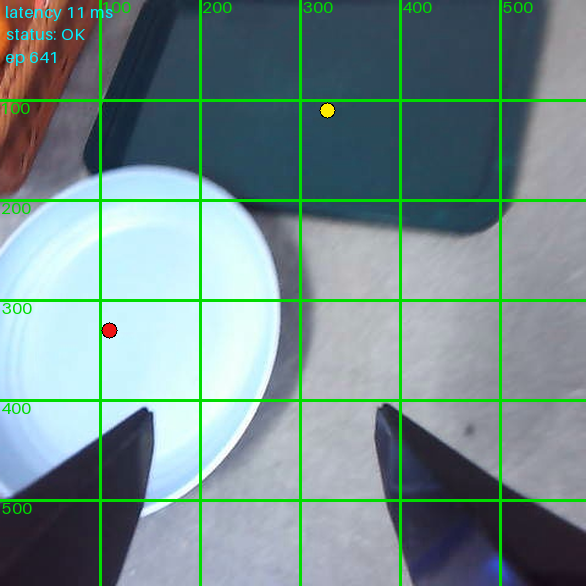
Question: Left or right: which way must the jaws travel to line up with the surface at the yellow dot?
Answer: Right

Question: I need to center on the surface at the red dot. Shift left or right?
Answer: Left

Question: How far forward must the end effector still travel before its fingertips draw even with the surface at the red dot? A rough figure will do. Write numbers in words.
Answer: One hundred ninety-three millimetres

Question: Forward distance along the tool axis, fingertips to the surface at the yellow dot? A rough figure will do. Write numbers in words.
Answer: Two hundred thirty-seven millimetres

